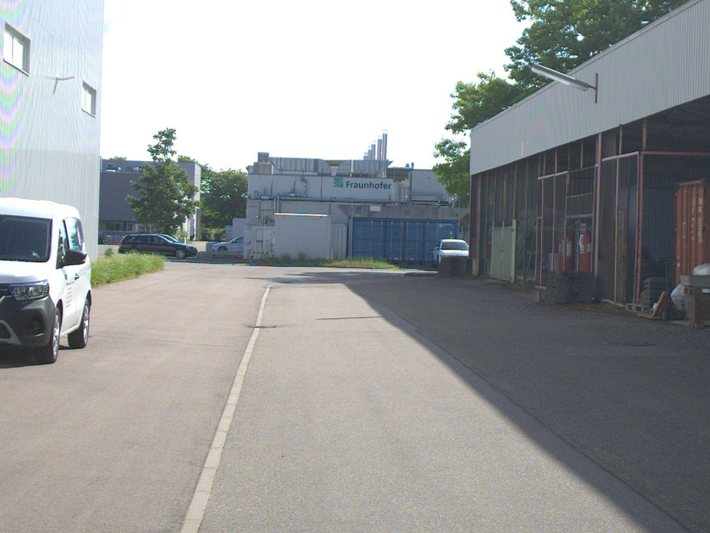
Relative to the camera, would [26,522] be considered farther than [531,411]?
No

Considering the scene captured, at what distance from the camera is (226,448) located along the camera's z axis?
1220 cm

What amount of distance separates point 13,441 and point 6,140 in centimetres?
2959

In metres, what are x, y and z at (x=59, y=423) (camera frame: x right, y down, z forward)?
(-2.32, 1.22, 13.00)

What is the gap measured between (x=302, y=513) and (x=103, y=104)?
53919 millimetres

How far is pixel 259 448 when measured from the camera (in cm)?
1226

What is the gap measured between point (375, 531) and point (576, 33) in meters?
60.6

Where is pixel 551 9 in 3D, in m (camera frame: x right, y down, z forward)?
(8.73, -11.35, 74.28)

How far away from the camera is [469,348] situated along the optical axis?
22242 millimetres

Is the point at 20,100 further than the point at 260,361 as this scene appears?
Yes

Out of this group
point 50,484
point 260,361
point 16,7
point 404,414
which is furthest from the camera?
point 16,7

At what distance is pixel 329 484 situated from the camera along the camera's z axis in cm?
1052

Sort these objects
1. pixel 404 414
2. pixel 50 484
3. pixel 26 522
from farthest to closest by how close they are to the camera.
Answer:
pixel 404 414 > pixel 50 484 > pixel 26 522

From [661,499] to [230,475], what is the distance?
112 inches

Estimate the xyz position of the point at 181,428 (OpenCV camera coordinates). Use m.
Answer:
(-1.38, 1.28, 13.19)

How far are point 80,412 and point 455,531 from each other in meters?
5.77

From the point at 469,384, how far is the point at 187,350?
18.7 ft

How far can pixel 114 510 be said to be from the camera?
9230 millimetres

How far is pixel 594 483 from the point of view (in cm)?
1034

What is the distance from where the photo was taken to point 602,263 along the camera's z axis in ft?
142

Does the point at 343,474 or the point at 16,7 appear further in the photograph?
the point at 16,7

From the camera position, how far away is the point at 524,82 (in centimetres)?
7150

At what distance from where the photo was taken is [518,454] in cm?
1173
